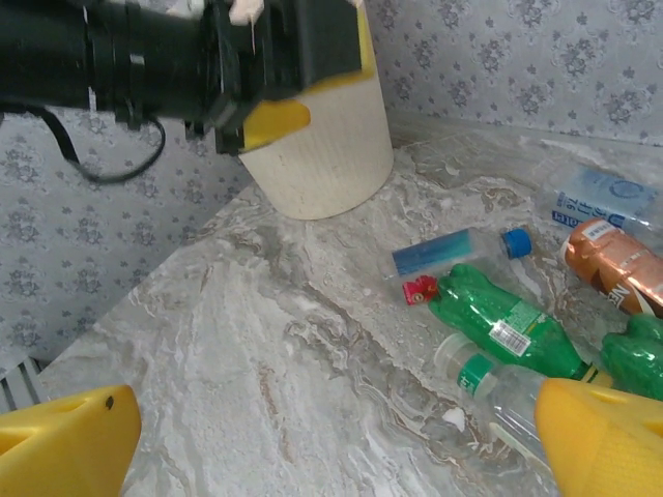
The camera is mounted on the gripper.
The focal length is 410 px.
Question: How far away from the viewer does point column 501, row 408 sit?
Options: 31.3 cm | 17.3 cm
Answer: 31.3 cm

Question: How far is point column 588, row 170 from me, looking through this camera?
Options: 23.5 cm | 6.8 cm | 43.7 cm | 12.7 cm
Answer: 43.7 cm

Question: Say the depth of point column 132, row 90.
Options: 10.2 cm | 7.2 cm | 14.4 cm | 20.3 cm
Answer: 20.3 cm

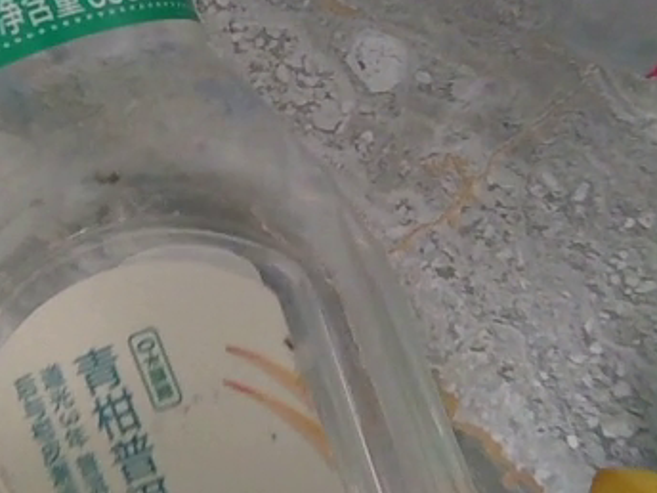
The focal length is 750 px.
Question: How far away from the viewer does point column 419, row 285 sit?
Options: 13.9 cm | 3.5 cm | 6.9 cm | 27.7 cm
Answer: 13.9 cm

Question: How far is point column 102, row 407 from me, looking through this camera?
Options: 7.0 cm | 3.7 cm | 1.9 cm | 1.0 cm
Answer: 7.0 cm

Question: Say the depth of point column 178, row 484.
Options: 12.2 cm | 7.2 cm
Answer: 7.2 cm

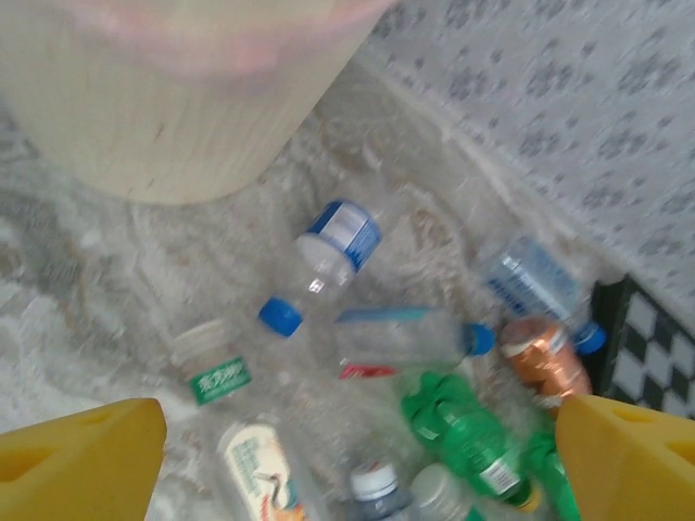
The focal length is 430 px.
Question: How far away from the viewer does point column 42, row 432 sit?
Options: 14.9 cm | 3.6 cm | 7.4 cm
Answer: 7.4 cm

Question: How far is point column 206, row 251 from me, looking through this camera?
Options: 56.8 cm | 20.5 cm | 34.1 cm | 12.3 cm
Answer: 34.1 cm

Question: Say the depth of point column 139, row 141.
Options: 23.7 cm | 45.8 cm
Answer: 23.7 cm

